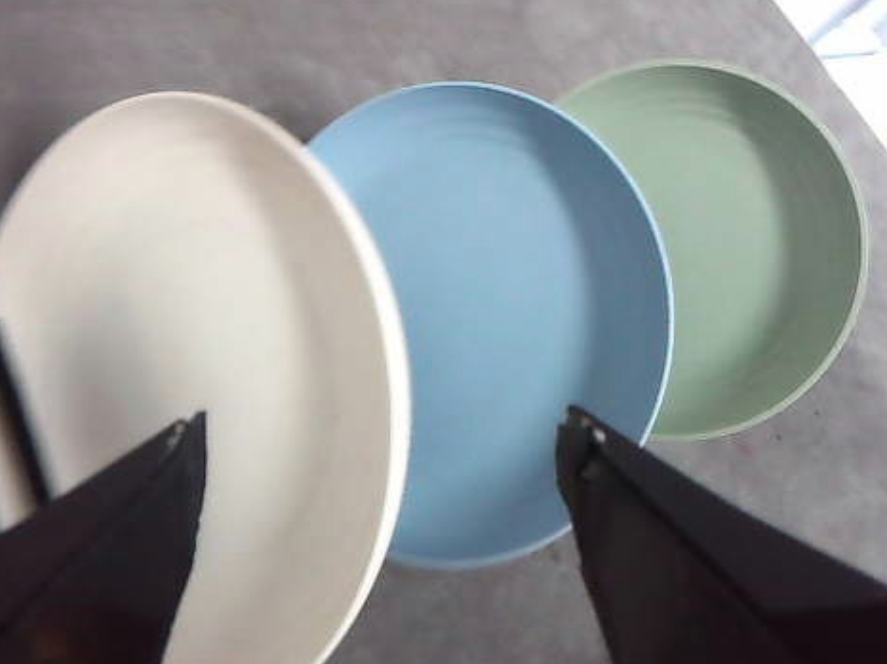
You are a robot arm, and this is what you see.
Is the sage-green plate located at (x=749, y=191) at a distance of less than 20 in from the tips of the gripper fingers? (Y/N) Answer: Y
Tell me whether the blue plate located at (x=516, y=234) is left or right of the end effector. Answer: right
Looking down the gripper's axis, how far ahead of the tips is the blue plate located at (x=516, y=234) in inches? Just the number. Answer: 9.3
